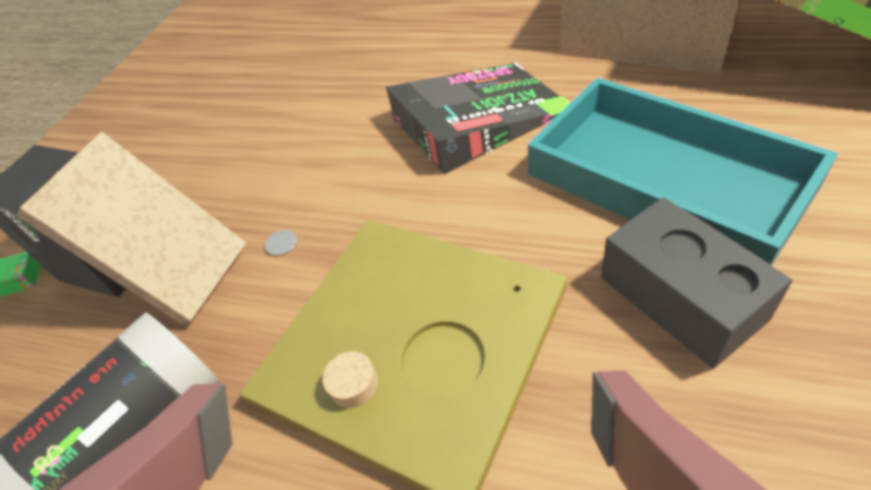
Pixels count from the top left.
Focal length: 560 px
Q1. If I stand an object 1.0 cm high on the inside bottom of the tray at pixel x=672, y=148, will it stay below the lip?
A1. yes

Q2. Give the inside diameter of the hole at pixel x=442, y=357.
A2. 3.8 cm

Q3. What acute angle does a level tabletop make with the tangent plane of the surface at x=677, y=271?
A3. 0 degrees

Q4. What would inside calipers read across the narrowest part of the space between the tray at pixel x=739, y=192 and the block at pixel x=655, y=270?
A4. 0.5 cm

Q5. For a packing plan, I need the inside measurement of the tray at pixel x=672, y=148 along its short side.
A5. 6.5 cm

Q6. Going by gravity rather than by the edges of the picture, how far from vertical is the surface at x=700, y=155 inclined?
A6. 90 degrees

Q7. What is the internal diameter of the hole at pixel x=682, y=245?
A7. 1.9 cm

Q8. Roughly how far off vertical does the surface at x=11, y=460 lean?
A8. 80 degrees

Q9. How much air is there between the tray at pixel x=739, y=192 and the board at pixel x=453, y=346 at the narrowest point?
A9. 5.7 cm

